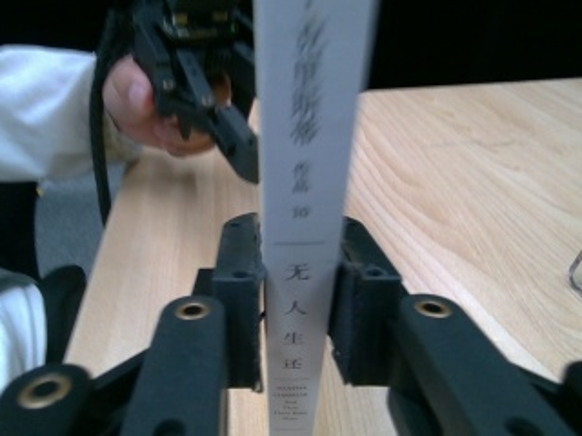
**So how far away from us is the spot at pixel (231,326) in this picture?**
About 7.6 centimetres.

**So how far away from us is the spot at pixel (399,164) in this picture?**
About 37.1 centimetres.

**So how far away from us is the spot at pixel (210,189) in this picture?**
About 33.4 centimetres.

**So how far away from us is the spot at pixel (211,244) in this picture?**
About 27.8 centimetres.

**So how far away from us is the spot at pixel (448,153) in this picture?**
About 38.8 centimetres.

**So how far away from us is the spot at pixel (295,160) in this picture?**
About 6.9 centimetres.

